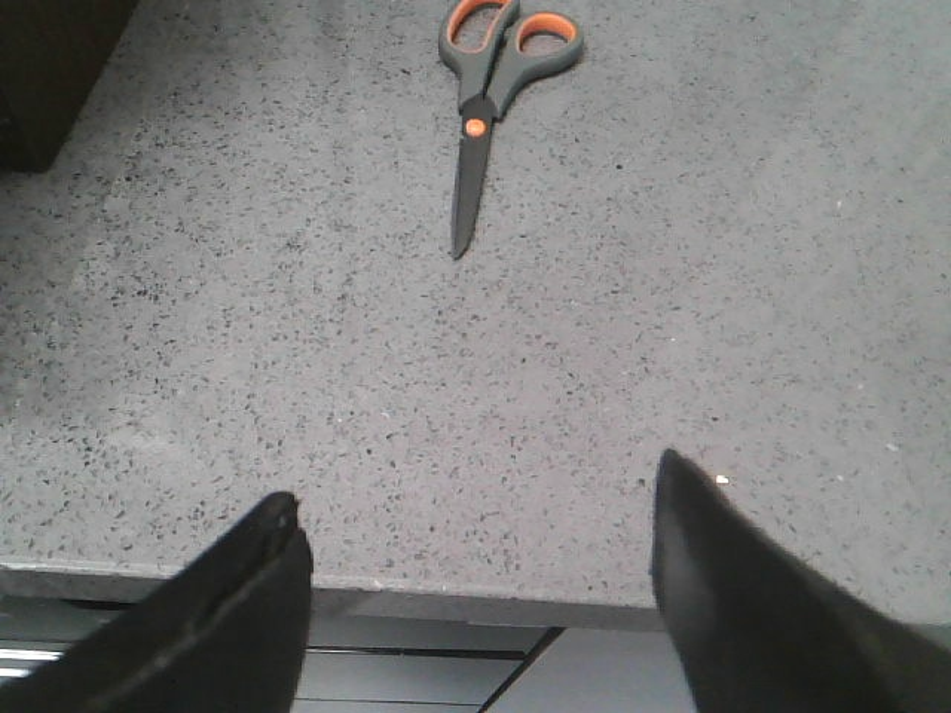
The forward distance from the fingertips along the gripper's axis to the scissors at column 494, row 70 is 12.8 in.
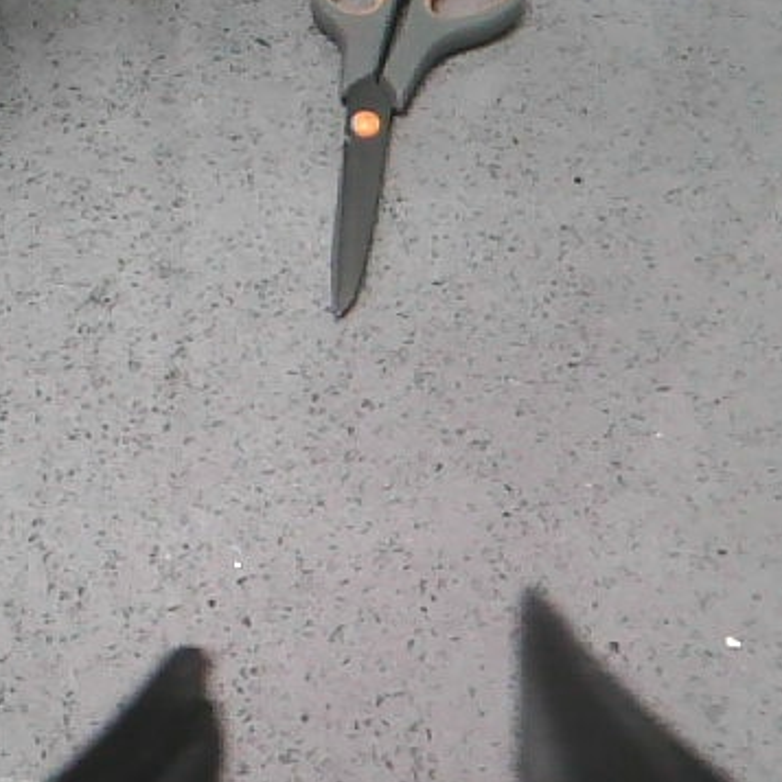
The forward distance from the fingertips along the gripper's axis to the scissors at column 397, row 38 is 12.7 in.
